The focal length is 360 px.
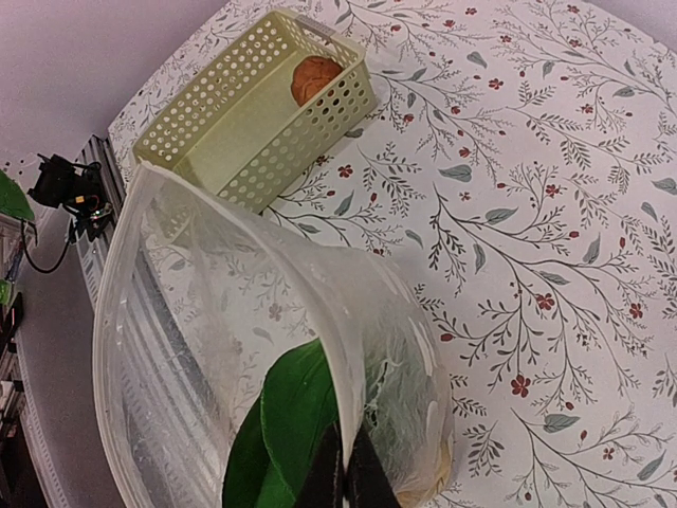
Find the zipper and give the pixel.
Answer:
(270, 235)

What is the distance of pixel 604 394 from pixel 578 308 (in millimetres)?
80

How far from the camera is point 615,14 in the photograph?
310 mm

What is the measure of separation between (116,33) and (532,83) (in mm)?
775

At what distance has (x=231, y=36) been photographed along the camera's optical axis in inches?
22.45

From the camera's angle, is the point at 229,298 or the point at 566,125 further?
the point at 229,298

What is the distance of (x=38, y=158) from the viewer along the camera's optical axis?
42.9 cm

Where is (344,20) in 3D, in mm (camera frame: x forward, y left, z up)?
(468, -6, 349)

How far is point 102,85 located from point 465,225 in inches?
31.24

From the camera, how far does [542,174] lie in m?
0.306

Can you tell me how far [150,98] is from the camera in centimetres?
61.4

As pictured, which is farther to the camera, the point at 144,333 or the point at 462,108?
the point at 144,333

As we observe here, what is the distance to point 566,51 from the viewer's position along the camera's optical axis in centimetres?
32.6

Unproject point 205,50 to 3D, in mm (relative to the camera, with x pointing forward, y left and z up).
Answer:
(590, 259, 390)

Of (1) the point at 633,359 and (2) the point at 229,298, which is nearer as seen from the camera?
(1) the point at 633,359

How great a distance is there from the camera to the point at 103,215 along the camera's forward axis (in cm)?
54.1

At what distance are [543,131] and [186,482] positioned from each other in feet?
1.852

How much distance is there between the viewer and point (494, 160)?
32.9cm
